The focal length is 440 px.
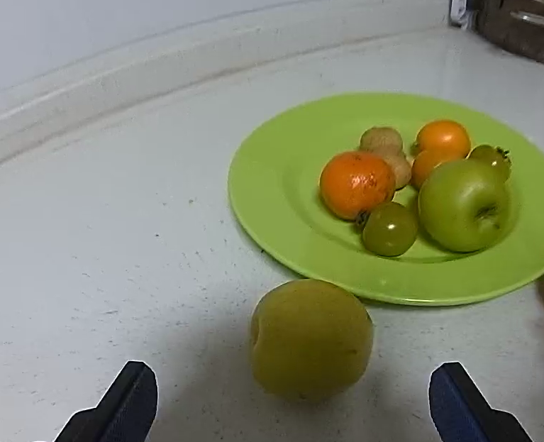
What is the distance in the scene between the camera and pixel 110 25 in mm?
378

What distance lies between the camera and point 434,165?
0.249 meters

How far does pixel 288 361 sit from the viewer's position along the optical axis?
149mm

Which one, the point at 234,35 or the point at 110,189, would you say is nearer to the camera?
the point at 110,189

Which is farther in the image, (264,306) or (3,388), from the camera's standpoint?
(3,388)

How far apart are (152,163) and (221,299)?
0.507 ft

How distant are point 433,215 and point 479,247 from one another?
3.3 centimetres

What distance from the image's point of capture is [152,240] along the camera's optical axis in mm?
261

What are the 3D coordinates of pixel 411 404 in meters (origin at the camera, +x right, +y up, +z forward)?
(0.059, -0.077, 0.166)

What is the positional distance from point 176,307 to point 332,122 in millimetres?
187

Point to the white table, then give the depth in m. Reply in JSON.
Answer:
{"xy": [86, 283], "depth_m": 0.238}

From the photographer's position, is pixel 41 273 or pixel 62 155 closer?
pixel 41 273

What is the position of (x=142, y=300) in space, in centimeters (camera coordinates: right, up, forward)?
(-7.0, -4.2, 22.5)

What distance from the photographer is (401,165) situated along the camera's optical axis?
10.02 inches

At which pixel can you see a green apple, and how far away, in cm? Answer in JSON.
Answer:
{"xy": [465, 206], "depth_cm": 19.9}

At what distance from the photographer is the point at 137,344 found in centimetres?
20.3

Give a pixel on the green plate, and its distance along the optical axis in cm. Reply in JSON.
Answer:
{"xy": [270, 191], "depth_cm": 26.2}

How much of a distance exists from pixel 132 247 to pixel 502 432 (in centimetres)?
22.9

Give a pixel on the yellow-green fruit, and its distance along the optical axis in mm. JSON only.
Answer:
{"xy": [311, 340], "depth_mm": 149}

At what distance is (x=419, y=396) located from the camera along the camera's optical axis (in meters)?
0.168

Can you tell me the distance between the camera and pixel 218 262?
241mm
